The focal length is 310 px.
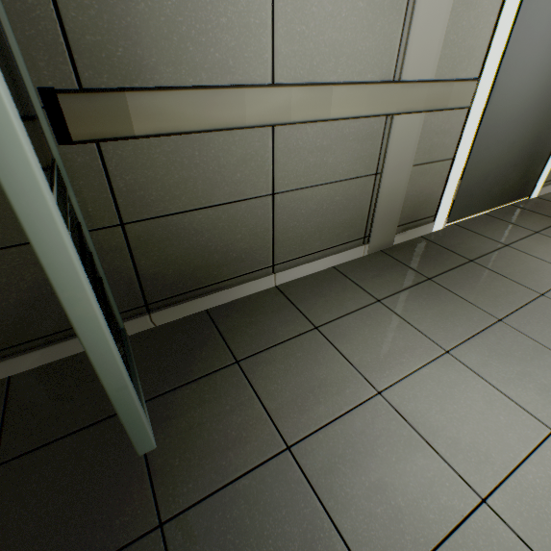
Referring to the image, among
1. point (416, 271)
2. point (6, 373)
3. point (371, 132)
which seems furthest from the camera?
point (416, 271)

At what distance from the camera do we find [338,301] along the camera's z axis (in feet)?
6.54

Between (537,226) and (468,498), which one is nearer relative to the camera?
(468,498)

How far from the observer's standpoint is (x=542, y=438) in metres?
1.26

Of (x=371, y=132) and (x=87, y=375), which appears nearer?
(x=87, y=375)

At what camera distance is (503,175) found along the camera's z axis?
117 inches

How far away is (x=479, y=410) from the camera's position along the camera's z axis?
1.36m

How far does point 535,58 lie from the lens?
7.67 ft

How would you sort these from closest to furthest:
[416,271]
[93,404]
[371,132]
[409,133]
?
[93,404]
[371,132]
[409,133]
[416,271]

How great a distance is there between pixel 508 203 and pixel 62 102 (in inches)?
156

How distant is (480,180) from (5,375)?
3.70 m

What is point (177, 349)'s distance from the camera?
166 centimetres

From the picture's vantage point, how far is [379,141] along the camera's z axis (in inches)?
78.3

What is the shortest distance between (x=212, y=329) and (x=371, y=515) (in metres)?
1.13

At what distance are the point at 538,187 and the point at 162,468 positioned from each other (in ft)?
14.7

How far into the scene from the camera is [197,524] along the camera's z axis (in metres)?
1.03

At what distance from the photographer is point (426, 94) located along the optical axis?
76.1 inches

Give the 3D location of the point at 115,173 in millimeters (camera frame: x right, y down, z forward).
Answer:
(-688, -440, 1336)

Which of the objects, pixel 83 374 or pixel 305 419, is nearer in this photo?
pixel 305 419

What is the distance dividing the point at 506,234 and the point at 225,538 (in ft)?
10.3

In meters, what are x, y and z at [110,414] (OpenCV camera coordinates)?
(-0.72, 0.61, 1.35)

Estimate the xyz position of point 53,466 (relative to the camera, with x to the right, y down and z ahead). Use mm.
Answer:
(-846, 729, 1176)

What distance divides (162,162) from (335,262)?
1.40m
